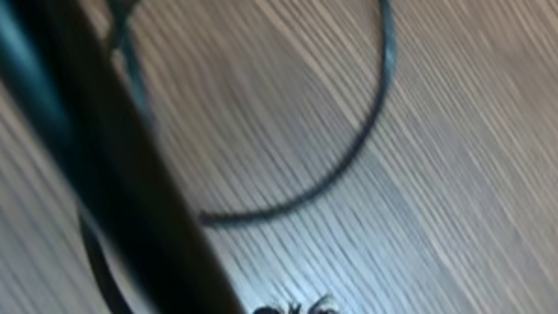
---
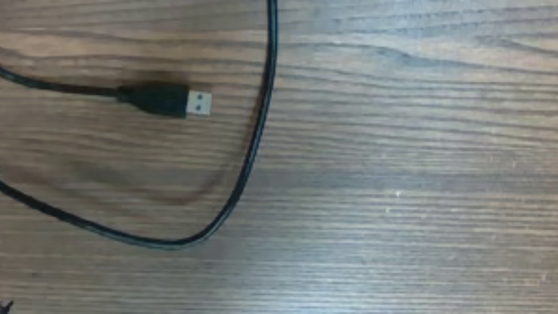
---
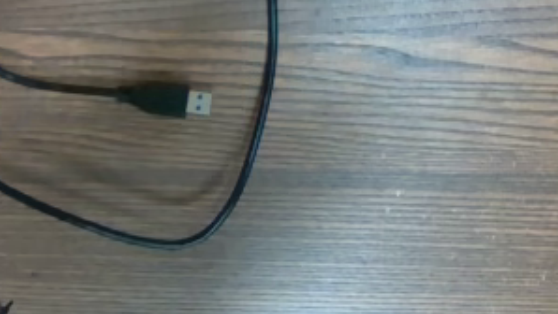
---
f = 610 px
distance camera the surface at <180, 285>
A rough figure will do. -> 34 centimetres.
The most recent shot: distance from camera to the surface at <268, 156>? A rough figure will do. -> 33 centimetres.
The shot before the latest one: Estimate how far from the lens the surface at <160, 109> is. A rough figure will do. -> 31 centimetres.
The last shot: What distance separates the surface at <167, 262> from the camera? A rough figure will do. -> 34 centimetres.
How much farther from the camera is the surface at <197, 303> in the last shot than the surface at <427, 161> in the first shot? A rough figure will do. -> 5 centimetres.
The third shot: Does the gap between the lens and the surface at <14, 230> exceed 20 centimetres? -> Yes.
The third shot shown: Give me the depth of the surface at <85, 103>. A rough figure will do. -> 32 centimetres.
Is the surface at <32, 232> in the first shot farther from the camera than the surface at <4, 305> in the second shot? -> No.
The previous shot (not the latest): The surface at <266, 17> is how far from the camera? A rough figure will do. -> 31 centimetres.
